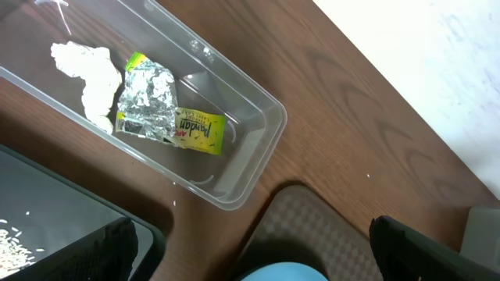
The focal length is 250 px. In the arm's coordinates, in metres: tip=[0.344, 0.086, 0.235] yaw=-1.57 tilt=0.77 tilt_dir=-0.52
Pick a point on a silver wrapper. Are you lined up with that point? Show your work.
Silver wrapper: at (148, 98)
Spot straight below the gripper: (163, 201)
Gap right in the image ~ -0.030 m
Gap up in the image ~ 0.119 m
Image right, in the arm's axes = (cos(yaw), sin(yaw)) = (cos(-1.57), sin(-1.57)) = (0.001, -1.000)
Image up, in the arm's axes = (-sin(yaw), cos(yaw)) = (1.000, 0.001)
Move = gap right * image right + gap up * image up = -0.030 * (0.001, -1.000) + 0.119 * (1.000, 0.001) = (0.119, 0.030) m
Goal = tip + move = (0.344, 0.086) + (0.119, 0.030) = (0.463, 0.116) m
Length of the move = sqrt(0.119**2 + 0.030**2) = 0.123 m
Lined up (within 0.02 m)? 0.123 >= 0.02, so no
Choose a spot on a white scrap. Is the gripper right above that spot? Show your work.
White scrap: at (83, 62)
Spot straight below the gripper: (163, 201)
Gap right in the image ~ -0.098 m
Gap up in the image ~ 0.148 m
Image right, in the arm's axes = (cos(yaw), sin(yaw)) = (cos(-1.57), sin(-1.57)) = (0.001, -1.000)
Image up, in the arm's axes = (-sin(yaw), cos(yaw)) = (1.000, 0.001)
Move = gap right * image right + gap up * image up = -0.098 * (0.001, -1.000) + 0.148 * (1.000, 0.001) = (0.148, 0.098) m
Goal = tip + move = (0.344, 0.086) + (0.148, 0.098) = (0.492, 0.184) m
Length of the move = sqrt(0.148**2 + 0.098**2) = 0.178 m
Lined up (within 0.02 m)? 0.178 >= 0.02, so no
